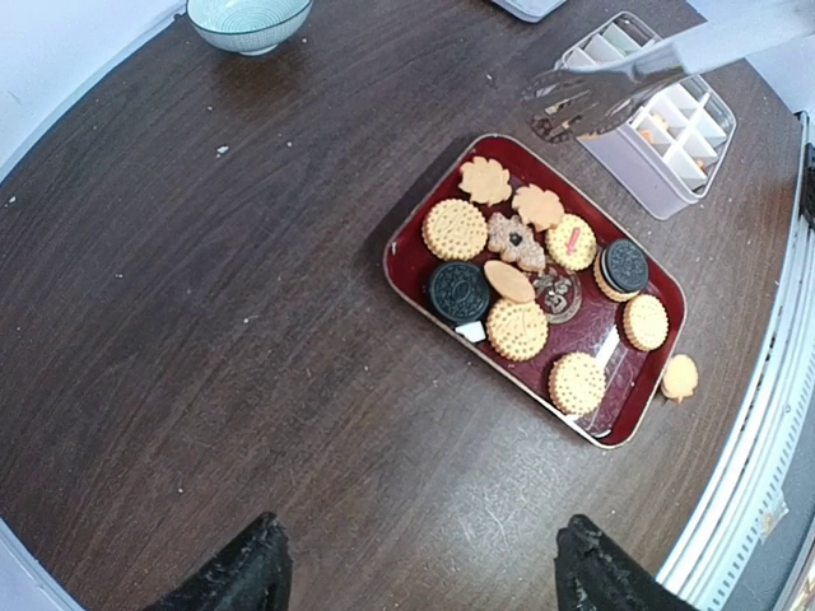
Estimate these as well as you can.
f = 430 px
Is the pixel column number of the leaf-shaped cookie at (539, 206) higher than that of the image's centre column?
(A) no (B) yes
(B)
If the flower-shaped cookie at (513, 242) were moved to the opposite side of the gripper, would it then be to the left of the gripper from the camera's view?
(A) no (B) yes
(B)
Which word, right or left, makes 'the flower-shaped cookie at (513, 242) is not to the ___ of the gripper' true from the camera's view?
(A) left (B) right
(A)
